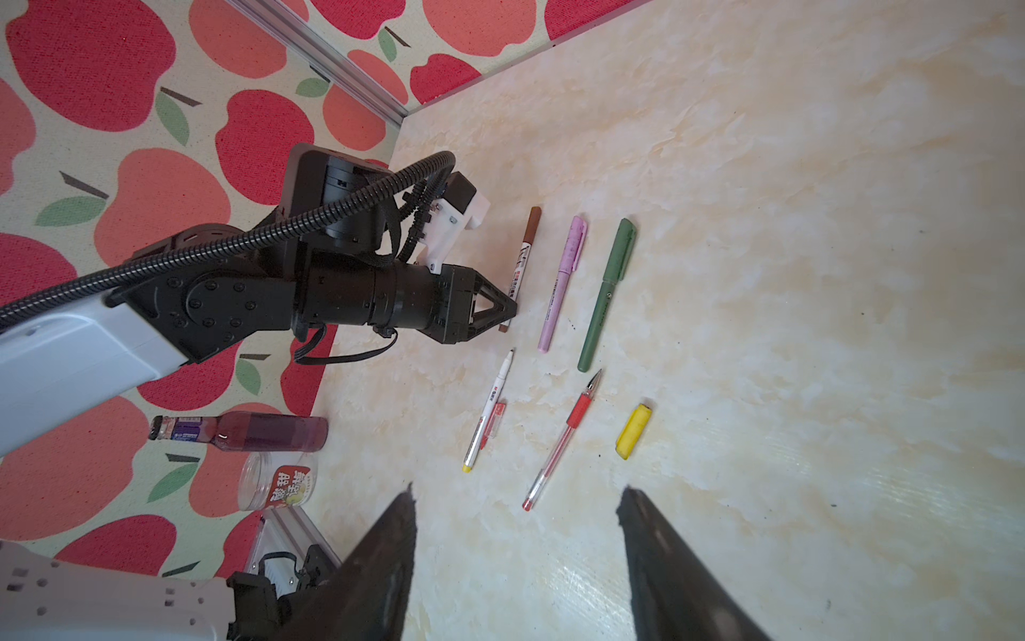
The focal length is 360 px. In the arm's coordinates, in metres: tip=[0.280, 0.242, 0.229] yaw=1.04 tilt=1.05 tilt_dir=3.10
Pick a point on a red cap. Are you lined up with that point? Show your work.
Red cap: pixel (498, 420)
Spot straight below the gripper: (709, 484)
Offset right in the image ≈ -0.195 m
Offset up in the image ≈ 0.055 m
Image right, in the arm's axes = (cos(yaw), sin(yaw)) = (cos(1.04), sin(1.04)) = (0.506, 0.862)
Image up, in the arm's axes = (-sin(yaw), cos(yaw)) = (-0.862, 0.506)
Move = offset right × image right + offset up × image up = -0.195 × (0.506, 0.862) + 0.055 × (-0.862, 0.506) = (-0.146, -0.140) m
Target = tip + move = (0.280, 0.242) + (-0.146, -0.140) = (0.134, 0.102) m
Distance to move = √((-0.146)² + (-0.140)²) = 0.202 m
Lined up (within 0.02 m)? 0.202 ≥ 0.02, so no
